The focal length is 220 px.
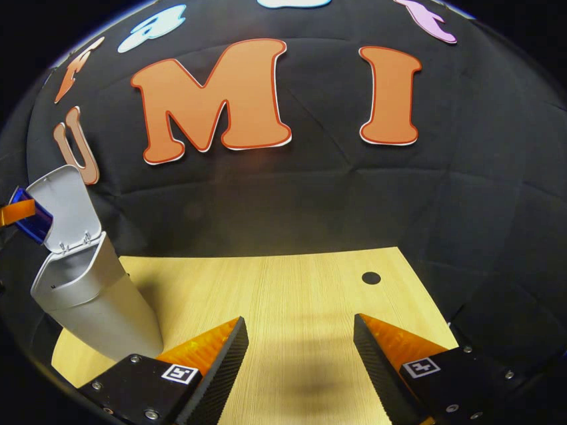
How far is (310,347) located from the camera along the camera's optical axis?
35.3 centimetres

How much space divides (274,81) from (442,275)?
906mm

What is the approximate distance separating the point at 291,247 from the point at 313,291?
16.7 centimetres

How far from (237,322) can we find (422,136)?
53.2 centimetres

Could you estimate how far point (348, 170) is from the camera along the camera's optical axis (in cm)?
46.1

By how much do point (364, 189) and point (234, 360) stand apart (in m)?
0.481

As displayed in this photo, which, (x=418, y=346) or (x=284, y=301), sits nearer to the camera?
(x=418, y=346)

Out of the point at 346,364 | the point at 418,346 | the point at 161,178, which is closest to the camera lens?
the point at 418,346

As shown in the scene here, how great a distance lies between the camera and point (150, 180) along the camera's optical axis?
479 mm

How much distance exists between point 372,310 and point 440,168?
443 mm

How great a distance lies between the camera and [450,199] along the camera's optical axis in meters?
0.482

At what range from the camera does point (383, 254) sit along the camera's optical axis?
59.7 cm

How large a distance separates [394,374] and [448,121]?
0.573 m

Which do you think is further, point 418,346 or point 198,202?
point 198,202

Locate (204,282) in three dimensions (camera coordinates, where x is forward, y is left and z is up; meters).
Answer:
(0.568, 0.235, -0.229)

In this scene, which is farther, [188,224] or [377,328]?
[188,224]

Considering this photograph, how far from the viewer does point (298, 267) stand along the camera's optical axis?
0.591 metres

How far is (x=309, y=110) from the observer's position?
382mm

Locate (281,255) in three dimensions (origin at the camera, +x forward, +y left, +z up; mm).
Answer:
(642, 7, -150)

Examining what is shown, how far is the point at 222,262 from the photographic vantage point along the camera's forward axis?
25.42 inches

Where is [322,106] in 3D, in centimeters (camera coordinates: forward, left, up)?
(37.5, -7.5, 24.4)

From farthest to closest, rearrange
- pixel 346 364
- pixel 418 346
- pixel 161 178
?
1. pixel 161 178
2. pixel 346 364
3. pixel 418 346

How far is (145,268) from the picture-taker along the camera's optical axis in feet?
2.073
